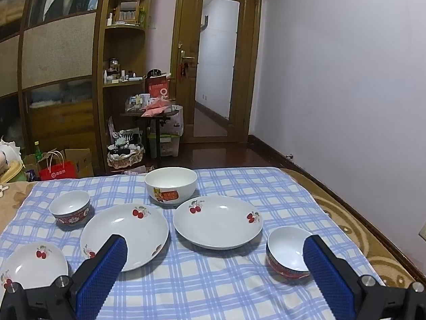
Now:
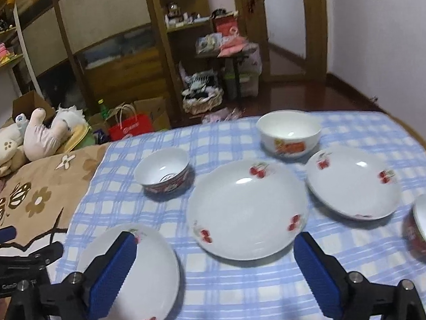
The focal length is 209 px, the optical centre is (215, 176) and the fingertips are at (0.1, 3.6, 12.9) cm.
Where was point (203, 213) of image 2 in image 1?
[91, 240]
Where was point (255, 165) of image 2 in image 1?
[136, 208]
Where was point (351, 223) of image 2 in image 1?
[208, 252]
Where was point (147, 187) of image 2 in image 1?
[57, 217]
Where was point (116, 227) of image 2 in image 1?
[31, 244]
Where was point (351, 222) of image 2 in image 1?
[207, 252]
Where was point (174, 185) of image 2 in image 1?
[76, 218]
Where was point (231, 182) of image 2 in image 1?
[115, 219]
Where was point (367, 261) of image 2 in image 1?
[222, 283]
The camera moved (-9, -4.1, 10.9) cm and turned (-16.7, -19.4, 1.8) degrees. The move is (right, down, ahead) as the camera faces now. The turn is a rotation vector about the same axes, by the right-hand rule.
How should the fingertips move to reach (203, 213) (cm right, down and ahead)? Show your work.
Match in image 1: (91, 240)
Lens distortion: too large to triangulate
Estimated depth: about 33.3 cm
Right of the camera: about -1.9 cm
Down from the camera: about 6.1 cm
From the fingertips = (right, down, depth) - fingertips = (-1.9, 6.1, 33.3) - (0.1, 3.6, 12.9) = (-2.0, 2.5, 20.4) cm
Would the fingertips close on that exact spot? no
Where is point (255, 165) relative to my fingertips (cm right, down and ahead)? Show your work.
Match in image 1: (136, 208)
Lens distortion: too large to triangulate
Estimated depth: about 36.8 cm
Right of the camera = (x - centre x) * depth / focal length = (255 - 215) * 36.8 / 209 = 7.0 cm
Down from the camera = (y - centre y) * depth / focal length = (165 - 176) * 36.8 / 209 = -1.9 cm
From the fingertips = (right, down, depth) - fingertips = (7.0, -1.9, 36.8) - (0.1, 3.6, 12.9) = (6.9, -5.5, 23.9) cm
Would the fingertips close on that exact spot? no
